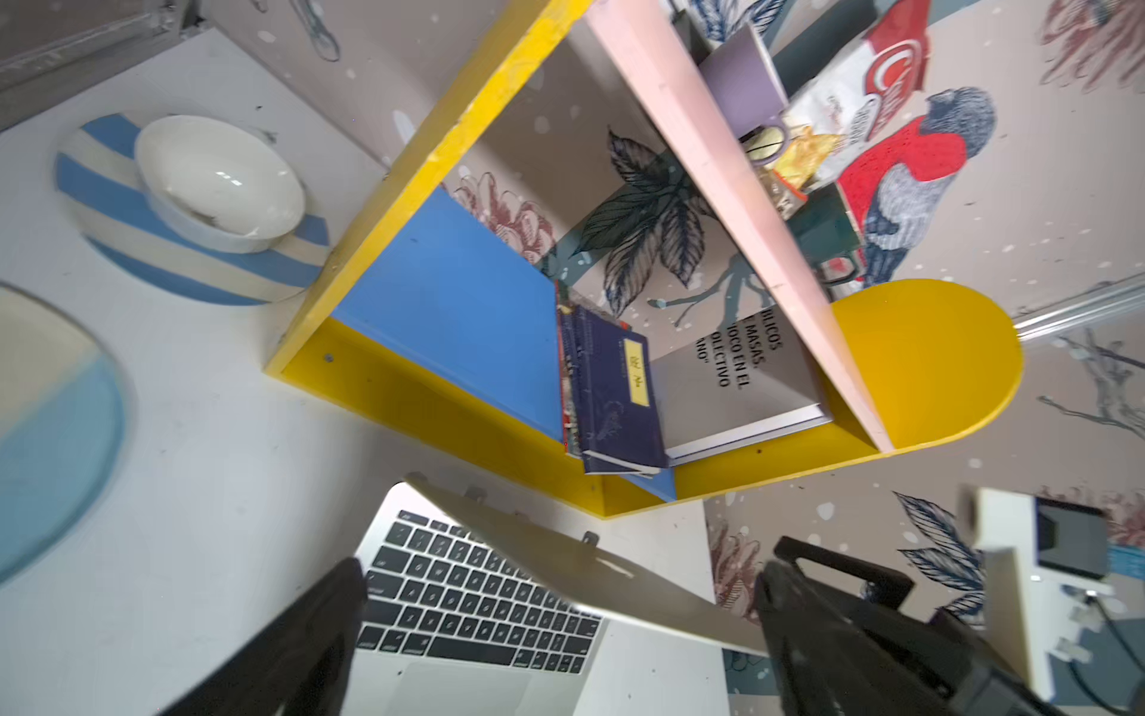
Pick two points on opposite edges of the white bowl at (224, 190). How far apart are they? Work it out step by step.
Physical size ~ 11.7 cm
Opposite edges: (170, 226), (257, 139)
Size in the image = sqrt((257 - 170)**2 + (226 - 139)**2) = 123 px
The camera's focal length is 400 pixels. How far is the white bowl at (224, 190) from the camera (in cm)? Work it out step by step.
Distance = focal length * physical size / size in the image = 400 * 11.7 / 123 = 38.0 cm
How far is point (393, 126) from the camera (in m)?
0.597
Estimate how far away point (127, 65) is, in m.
0.404
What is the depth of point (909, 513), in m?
0.731
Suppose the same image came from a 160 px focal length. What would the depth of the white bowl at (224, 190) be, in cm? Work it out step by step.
Distance = focal length * physical size / size in the image = 160 * 11.7 / 123 = 15.2 cm
